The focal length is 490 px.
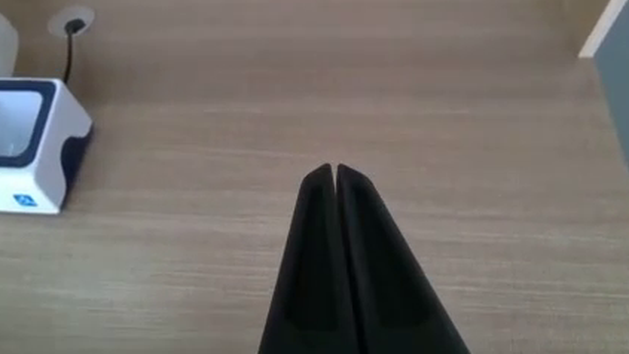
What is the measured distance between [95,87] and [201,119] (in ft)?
0.43

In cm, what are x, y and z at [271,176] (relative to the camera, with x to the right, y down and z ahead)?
(-4.0, -0.1, 44.4)

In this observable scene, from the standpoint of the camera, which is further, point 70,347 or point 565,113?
point 565,113

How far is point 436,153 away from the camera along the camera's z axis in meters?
0.46

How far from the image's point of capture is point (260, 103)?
496 mm

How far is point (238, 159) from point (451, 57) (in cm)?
25.3

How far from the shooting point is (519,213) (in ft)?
1.38

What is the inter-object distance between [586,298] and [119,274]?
373mm

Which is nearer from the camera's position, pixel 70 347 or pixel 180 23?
pixel 70 347

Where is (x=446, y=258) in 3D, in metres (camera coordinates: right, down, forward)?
(0.108, 0.066, 0.397)

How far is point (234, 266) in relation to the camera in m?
0.39

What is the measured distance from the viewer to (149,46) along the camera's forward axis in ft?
1.79

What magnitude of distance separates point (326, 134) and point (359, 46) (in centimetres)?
12.8

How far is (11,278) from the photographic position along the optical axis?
38.8cm

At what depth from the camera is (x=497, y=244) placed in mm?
404

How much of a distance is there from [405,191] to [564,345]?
17.1 cm

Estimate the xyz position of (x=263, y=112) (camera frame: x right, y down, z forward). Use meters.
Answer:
(-0.051, -0.065, 0.489)

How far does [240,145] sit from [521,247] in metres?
0.27

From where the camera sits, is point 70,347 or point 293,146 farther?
point 293,146

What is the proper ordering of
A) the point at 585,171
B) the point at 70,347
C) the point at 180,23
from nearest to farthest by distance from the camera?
the point at 70,347 < the point at 585,171 < the point at 180,23

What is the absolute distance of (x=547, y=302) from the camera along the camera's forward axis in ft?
1.24

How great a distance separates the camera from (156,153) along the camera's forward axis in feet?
1.51

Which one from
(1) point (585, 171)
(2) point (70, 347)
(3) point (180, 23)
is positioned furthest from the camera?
(3) point (180, 23)
